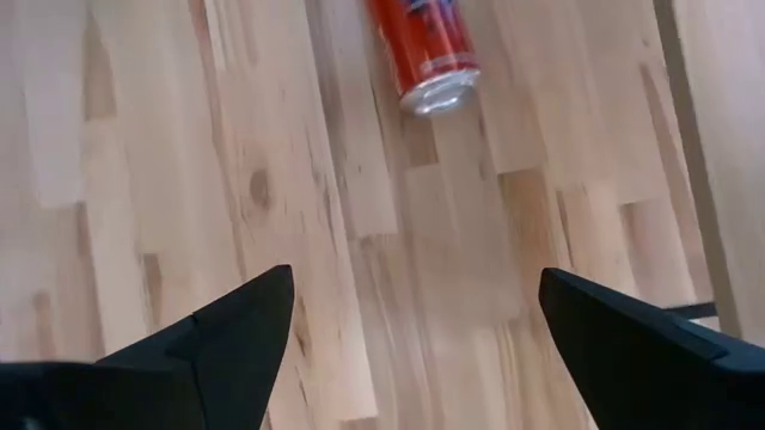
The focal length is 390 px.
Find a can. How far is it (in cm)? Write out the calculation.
Position in the image: (421, 28)
Endpoints: (389, 61), (466, 36)
Span in pixels = √((466 − 389)² + (61 − 36)²) = 81 px
Actual span ≈ 5.7 cm
Distance from the camera = focal length × actual span / span in pixels = 390 × 5.7 / 81 = 27.4 cm
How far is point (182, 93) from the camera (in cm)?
33.8
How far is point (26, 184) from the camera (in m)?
0.339
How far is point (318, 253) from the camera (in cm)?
32.3
